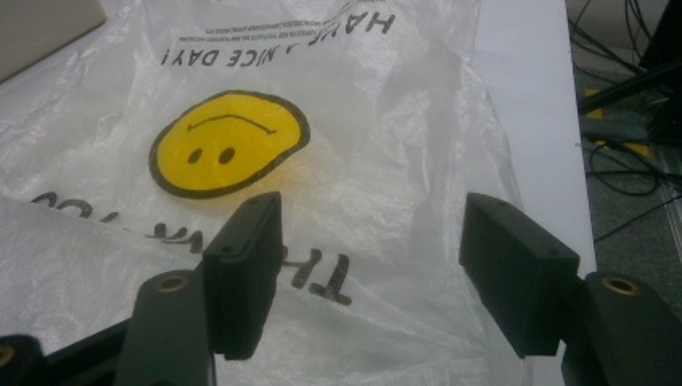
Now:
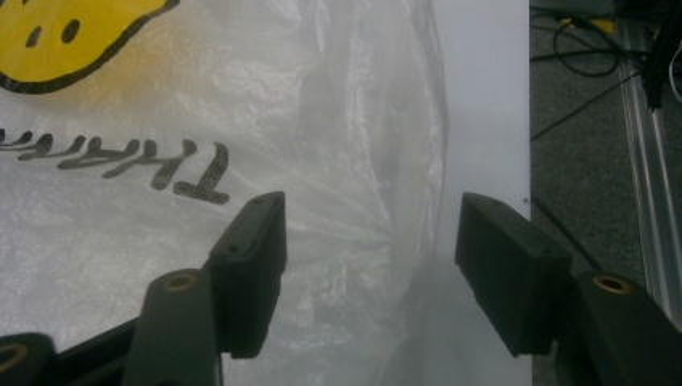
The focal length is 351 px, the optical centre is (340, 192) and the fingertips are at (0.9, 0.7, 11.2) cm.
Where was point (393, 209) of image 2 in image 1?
[486, 324]
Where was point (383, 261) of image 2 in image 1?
[481, 369]
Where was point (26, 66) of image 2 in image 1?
[187, 177]
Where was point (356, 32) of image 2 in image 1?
[450, 175]
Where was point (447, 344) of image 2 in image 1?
out of view
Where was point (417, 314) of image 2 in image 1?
out of view
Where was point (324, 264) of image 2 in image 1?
[427, 366]
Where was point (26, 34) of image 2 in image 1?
[188, 153]
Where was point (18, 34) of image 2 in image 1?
[182, 152]
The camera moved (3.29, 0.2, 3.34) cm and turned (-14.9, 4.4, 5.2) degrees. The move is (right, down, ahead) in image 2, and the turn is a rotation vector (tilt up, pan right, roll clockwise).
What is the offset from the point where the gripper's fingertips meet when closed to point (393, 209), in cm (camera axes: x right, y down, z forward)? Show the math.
In image 1: (486, 324)
Lens distortion: small
Corrected for the turn = (486, 324) rotated by (14.9, -4.4, -5.2) degrees = (455, 214)
Parallax in x = 455 − 393 = 62 px
Pixels from centre = 455 − 340 = 115 px
Depth = (focal length × move right − pixels from centre × move ahead) ÷ parallax = (351 × 3.29 − 115 × 3.34) ÷ 62 = (1154.79 − 384.1) ÷ 62 = 770.69 ÷ 62 = 12.4 cm
Right of the camera = (x − centre x) × depth ÷ focal length = (393 − 340) × 12.4 ÷ 351 = 1.9 cm
Down from the camera = (y − centre y) × depth ÷ focal length = (209 − 192) × 12.4 ÷ 351 = 0.6 cm
Offset = (right, down, depth) − fingertips = (1.9, 0.6, 12.4) − (0.9, 0.7, 11.2) = (1.0, -0.1, 1.2) cm
Would the fingertips close on that exact spot? maybe
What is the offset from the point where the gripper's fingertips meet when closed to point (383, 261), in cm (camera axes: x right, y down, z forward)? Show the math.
In image 1: (481, 369)
Lens distortion: small
Corrected for the turn = (481, 369) rotated by (14.9, -4.4, -5.2) degrees = (450, 252)
Parallax in x = 450 − 383 = 67 px
Pixels from centre = 450 − 340 = 110 px
Depth = (focal length × move right − pixels from centre × move ahead) ÷ parallax = (351 × 3.29 − 110 × 3.34) ÷ 67 = (1154.79 − 367.4) ÷ 67 = 787.39 ÷ 67 = 11.8 cm
Right of the camera = (x − centre x) × depth ÷ focal length = (383 − 340) × 11.8 ÷ 351 = 1.4 cm
Down from the camera = (y − centre y) × depth ÷ focal length = (261 − 192) × 11.8 ÷ 351 = 2.3 cm
Offset = (right, down, depth) − fingertips = (1.4, 2.3, 11.8) − (0.9, 0.7, 11.2) = (0.5, 1.6, 0.6) cm
Would the fingertips close on that exact spot? maybe
